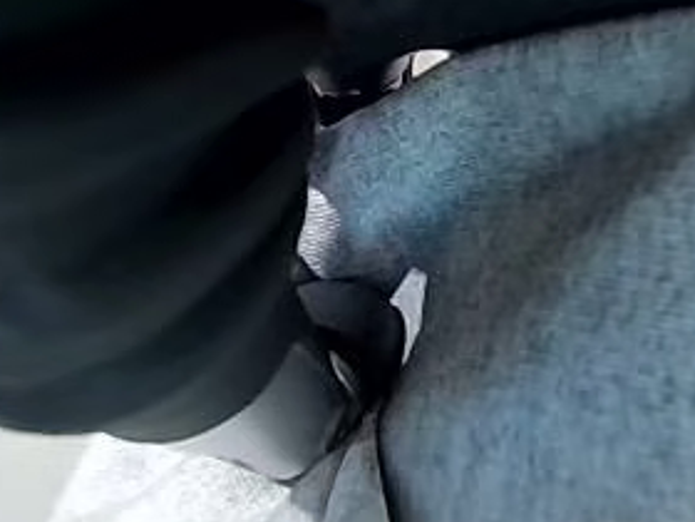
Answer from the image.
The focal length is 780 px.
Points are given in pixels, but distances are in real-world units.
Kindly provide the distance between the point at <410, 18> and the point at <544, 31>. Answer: Around 1.4 cm.
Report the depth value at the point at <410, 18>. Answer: Around 7.7 cm.
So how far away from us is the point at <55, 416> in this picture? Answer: Around 7.6 cm.
